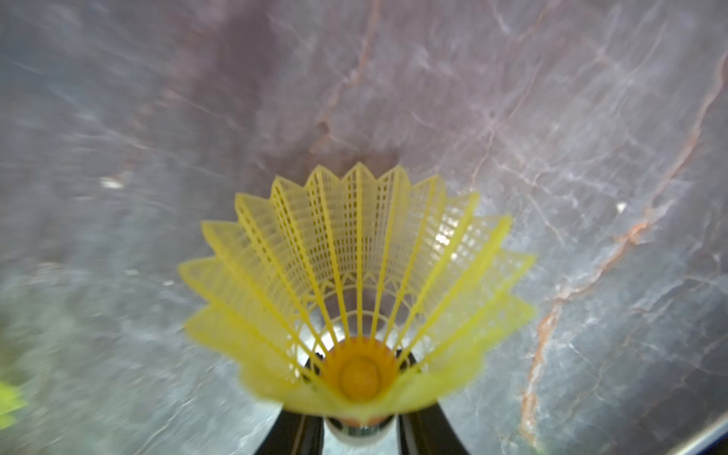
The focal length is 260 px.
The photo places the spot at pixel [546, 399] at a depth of 121 mm.
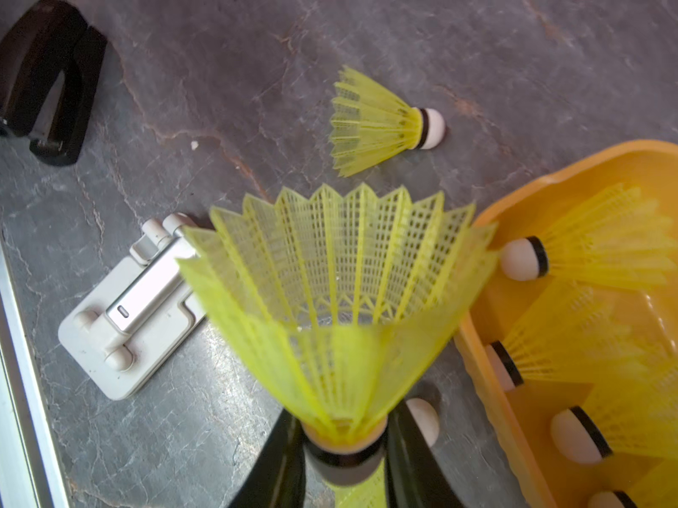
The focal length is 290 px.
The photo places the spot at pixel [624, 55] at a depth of 228 mm.
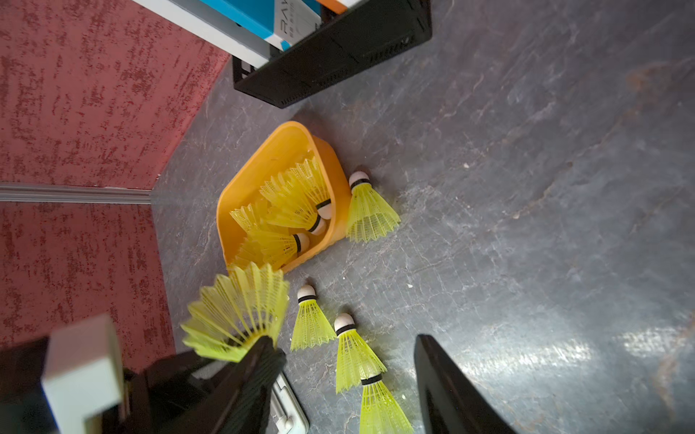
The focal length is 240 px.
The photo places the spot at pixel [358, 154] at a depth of 330 mm.
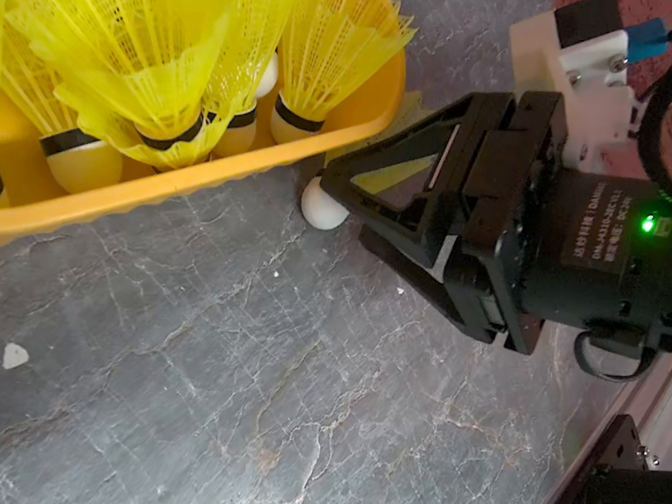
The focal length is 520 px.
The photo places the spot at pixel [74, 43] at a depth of 171 mm.
